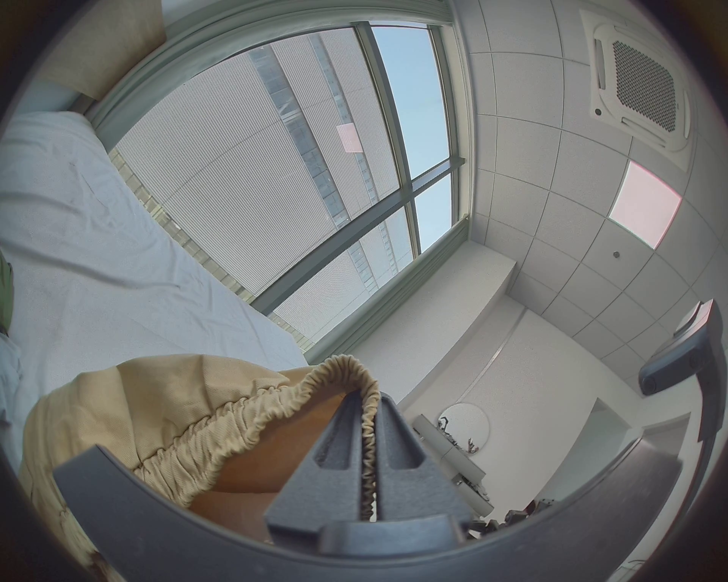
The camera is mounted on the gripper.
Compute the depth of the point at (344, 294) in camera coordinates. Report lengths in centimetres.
182.4 cm, roughly.
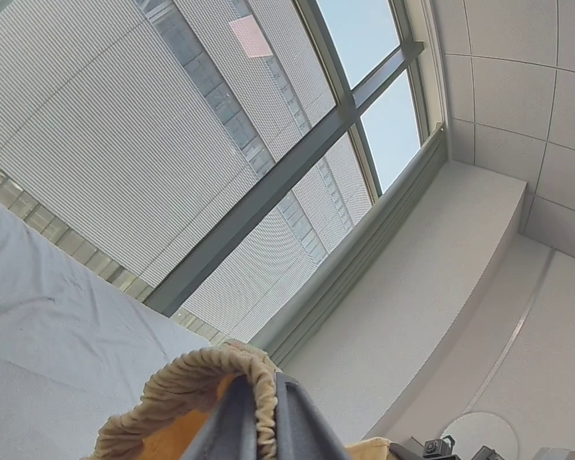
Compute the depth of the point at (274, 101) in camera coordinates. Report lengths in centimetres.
150.9 cm, roughly.
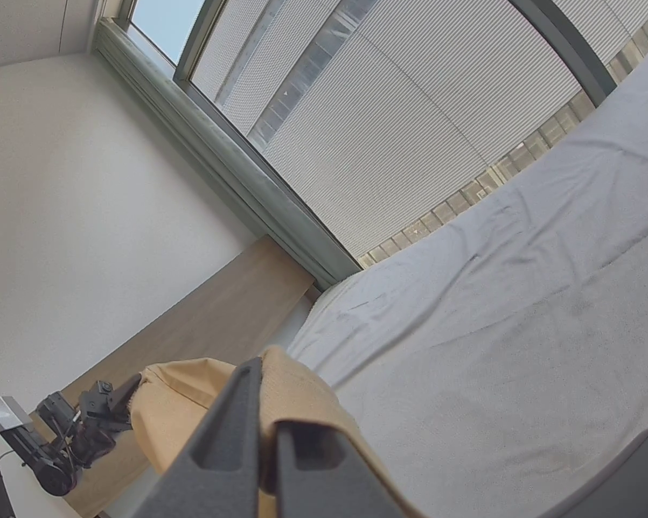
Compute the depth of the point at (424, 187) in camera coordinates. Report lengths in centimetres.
123.5 cm, roughly.
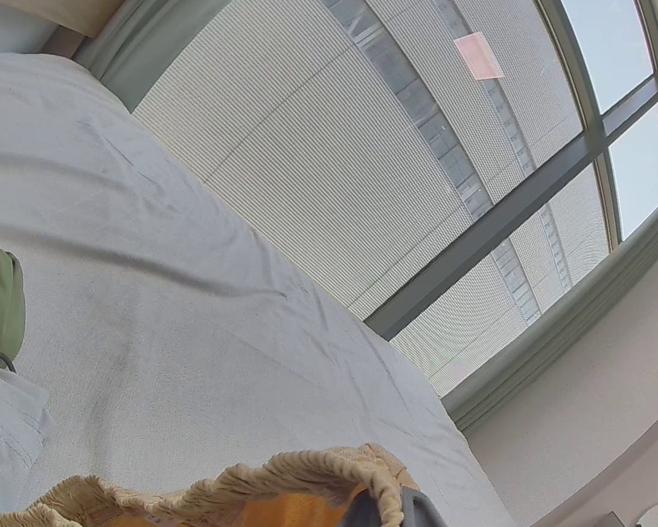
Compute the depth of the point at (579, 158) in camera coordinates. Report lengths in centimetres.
127.9 cm, roughly.
